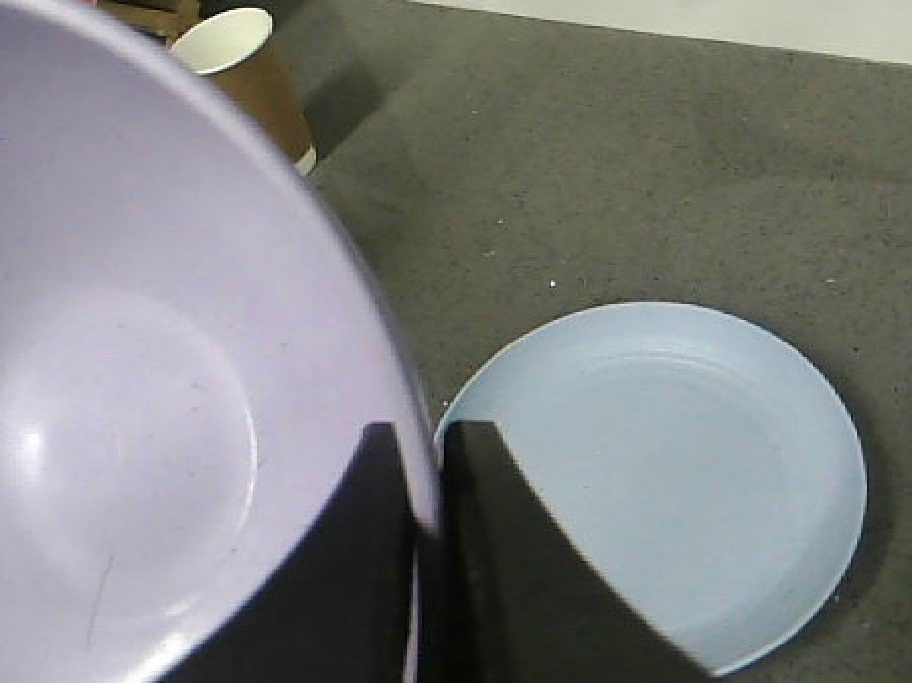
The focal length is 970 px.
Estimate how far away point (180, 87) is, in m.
0.13
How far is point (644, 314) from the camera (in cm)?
57.3
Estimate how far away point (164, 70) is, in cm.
12.6
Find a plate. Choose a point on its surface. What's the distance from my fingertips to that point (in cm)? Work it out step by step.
Where the fingertips would meet: pixel (436, 491), depth ≈ 12.0 cm
Plate: pixel (685, 447), depth ≈ 52.6 cm
Forward = object depth - fingertip depth = 52.6 - 12.0 = 40.6 cm
Right of the fingertips ≈ 13.4 cm
Down from the fingertips ≈ 7.7 cm
Total distance = √(forward² + right² + down²) = √(40.6² + 13.4² + 7.7²) = 43.4 cm
